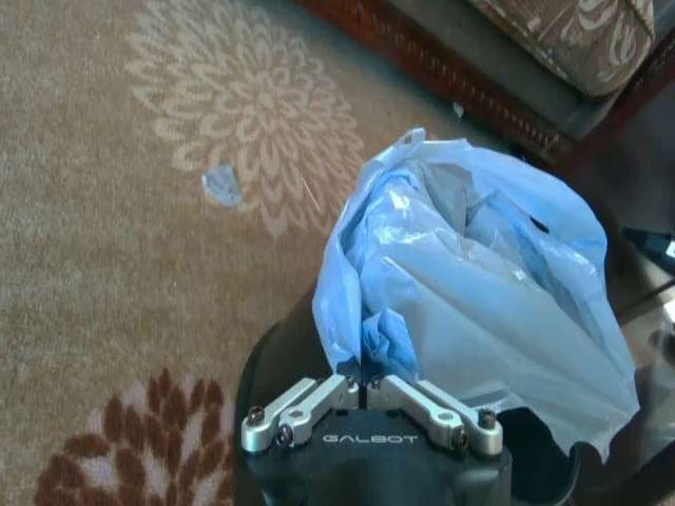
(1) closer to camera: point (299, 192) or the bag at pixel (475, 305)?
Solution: When point (299, 192) and the bag at pixel (475, 305) are compared by distance to the camera, the closer is the bag at pixel (475, 305).
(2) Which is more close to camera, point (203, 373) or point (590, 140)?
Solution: Of point (203, 373) and point (590, 140), the one in front from the camera's view is point (203, 373).
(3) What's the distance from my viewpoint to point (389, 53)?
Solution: From the viewpoint of this photo, point (389, 53) is 79.7 cm away.
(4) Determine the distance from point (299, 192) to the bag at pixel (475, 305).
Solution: The direct distance between point (299, 192) and the bag at pixel (475, 305) works out to 42.1 cm.
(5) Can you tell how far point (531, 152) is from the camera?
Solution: Point (531, 152) lies at roughly 118.8 cm from the camera.
